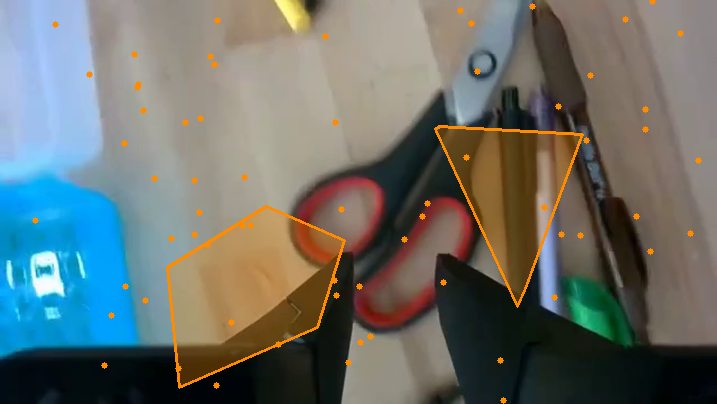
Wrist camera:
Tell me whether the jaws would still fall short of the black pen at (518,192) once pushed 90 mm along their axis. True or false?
False.

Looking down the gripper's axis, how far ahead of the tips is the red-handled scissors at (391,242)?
Around 44 mm to go.

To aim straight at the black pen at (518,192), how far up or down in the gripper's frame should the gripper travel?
Around 11 mm up, I think.

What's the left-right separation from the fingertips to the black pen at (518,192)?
Something like 51 mm to the right.

